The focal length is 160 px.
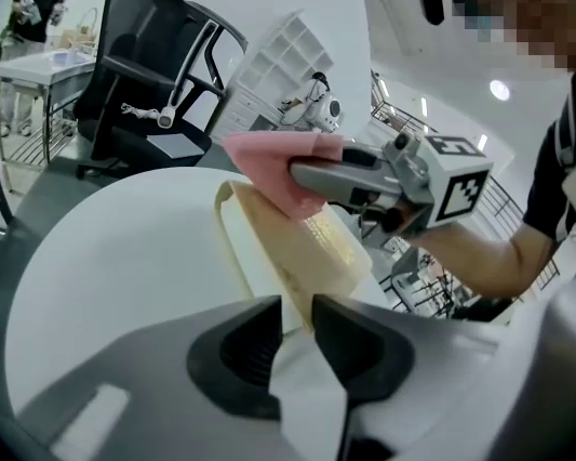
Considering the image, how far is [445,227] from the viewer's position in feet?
0.465

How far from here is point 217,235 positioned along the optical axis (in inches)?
6.87

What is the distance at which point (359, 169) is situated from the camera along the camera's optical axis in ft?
0.453

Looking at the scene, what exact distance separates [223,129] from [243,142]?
81.75 inches

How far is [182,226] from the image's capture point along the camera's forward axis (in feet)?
0.494

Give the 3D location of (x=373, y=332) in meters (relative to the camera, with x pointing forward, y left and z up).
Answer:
(0.058, -0.035, -0.043)

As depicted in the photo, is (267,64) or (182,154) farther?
(267,64)

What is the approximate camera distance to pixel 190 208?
0.170 metres

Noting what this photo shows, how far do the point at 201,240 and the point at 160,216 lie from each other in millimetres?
47

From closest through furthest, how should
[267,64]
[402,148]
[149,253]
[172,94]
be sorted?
1. [149,253]
2. [402,148]
3. [172,94]
4. [267,64]

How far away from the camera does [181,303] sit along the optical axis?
0.112m

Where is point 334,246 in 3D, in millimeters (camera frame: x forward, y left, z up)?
(212, -61, -21)

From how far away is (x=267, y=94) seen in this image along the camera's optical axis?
6.171 ft

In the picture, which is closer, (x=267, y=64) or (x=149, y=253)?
(x=149, y=253)

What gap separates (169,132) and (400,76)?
6176mm

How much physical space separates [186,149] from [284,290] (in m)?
0.730

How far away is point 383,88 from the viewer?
3.626 metres

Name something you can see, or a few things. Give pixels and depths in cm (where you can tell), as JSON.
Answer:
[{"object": "cloth", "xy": [270, 160], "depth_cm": 14.4}, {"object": "book", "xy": [302, 253], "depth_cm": 15.5}, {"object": "black office chair", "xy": [151, 69]}]
